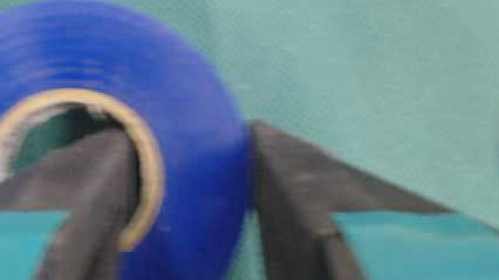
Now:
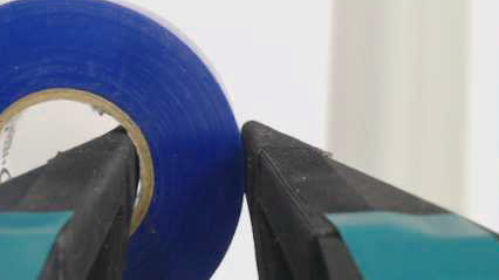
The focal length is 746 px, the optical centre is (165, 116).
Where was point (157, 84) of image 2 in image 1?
moved
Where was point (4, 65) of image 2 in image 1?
moved
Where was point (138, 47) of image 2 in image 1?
moved
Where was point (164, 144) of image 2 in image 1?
moved
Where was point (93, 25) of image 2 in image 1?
moved
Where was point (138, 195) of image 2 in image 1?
moved
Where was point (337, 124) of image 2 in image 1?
out of view
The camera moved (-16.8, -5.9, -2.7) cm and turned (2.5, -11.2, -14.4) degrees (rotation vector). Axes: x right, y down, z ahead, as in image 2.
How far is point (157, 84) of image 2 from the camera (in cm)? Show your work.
Same point in image 1: it moved, so can't triangulate
Depth ~ 12.8 cm
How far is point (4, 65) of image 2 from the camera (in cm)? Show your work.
Same point in image 1: it moved, so can't triangulate
Depth ~ 12.9 cm
